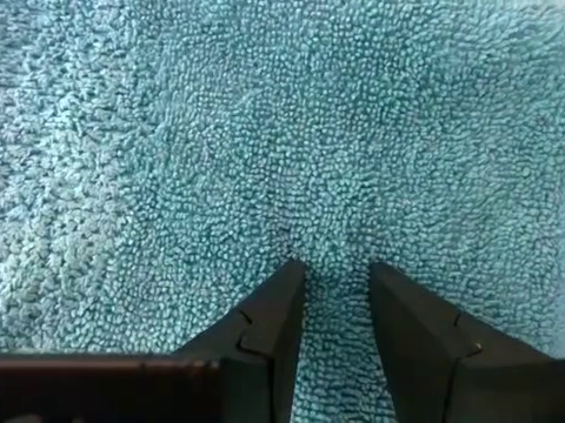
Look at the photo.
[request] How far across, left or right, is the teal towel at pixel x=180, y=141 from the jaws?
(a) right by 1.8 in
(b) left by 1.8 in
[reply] b
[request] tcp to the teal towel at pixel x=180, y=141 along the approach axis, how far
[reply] 0.5 in
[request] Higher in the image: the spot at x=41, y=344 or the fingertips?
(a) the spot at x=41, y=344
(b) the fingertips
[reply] b
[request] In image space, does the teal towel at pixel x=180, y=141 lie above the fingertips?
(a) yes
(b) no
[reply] a
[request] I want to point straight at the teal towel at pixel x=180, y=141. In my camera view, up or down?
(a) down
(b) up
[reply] b
